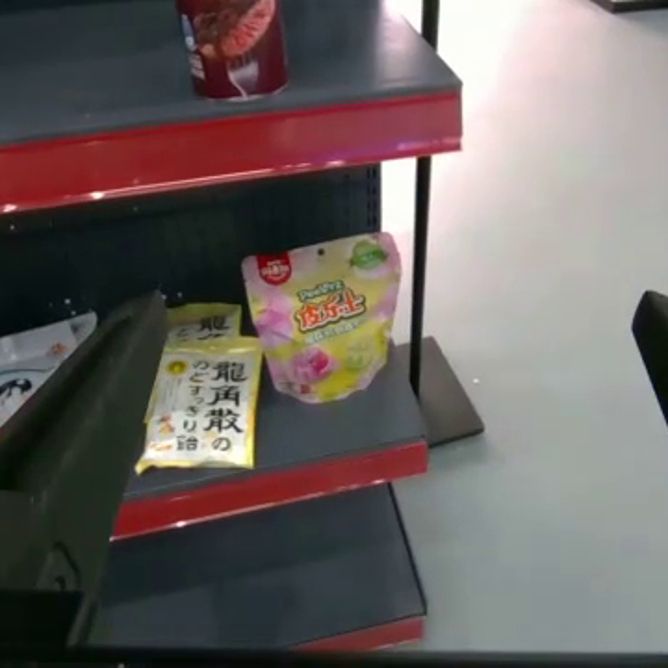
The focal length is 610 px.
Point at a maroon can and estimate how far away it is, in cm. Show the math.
Location: (247, 64)
Edge pixels: (188, 50), (284, 50)
Apparent size = 284 - 188 = 96 px
Actual size ~ 6.0 cm
Depth = focal length * actual size / apparent size = 610 * 6.0 / 96 = 38.1 cm
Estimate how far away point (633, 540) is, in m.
1.17
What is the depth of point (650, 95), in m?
2.36
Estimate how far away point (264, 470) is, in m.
0.69
